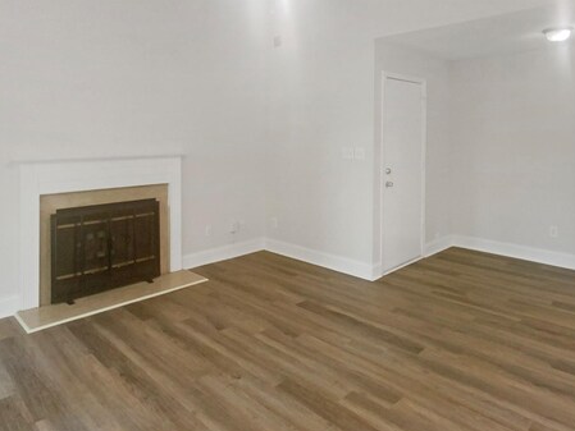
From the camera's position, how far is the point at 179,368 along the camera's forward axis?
2979 mm

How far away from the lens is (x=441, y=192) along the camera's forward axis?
5721 mm

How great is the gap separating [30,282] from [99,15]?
2520 mm

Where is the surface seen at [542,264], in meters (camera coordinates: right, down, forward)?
(3.05, 0.58, 4.96)

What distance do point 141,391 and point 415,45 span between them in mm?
4184

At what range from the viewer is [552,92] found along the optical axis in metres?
4.83

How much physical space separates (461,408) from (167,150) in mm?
3939

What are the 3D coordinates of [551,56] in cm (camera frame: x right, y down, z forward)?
(297, -178, 479)

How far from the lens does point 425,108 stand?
17.2 feet

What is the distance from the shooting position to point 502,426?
217 cm

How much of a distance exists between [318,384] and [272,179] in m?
3.61

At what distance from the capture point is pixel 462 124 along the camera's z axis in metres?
5.69

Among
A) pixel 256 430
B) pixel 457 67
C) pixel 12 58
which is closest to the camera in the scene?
pixel 256 430

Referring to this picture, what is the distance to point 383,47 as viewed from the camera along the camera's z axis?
14.9 ft

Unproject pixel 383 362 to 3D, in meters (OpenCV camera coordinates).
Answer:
(0.66, 1.02, 2.92)

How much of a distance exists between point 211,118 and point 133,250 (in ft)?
5.93

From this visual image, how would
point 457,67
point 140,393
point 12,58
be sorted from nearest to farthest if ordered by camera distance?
point 140,393, point 12,58, point 457,67

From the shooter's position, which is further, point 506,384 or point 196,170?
point 196,170

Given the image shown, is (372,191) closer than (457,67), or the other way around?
(372,191)

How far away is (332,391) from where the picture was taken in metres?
2.60

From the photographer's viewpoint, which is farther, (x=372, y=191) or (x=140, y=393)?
(x=372, y=191)

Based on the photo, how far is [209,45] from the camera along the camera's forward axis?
206 inches

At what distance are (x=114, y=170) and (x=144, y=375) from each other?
2.33 meters
